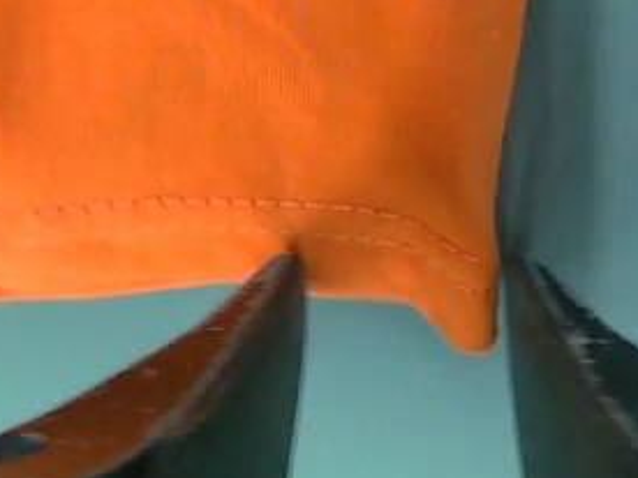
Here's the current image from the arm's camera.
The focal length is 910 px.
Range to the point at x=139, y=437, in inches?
3.1
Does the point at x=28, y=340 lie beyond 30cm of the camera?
No
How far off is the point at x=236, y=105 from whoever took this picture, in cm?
13.1
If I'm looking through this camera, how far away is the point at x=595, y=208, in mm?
138
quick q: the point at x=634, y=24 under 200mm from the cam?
Yes
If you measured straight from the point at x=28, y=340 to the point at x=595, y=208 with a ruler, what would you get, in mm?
109
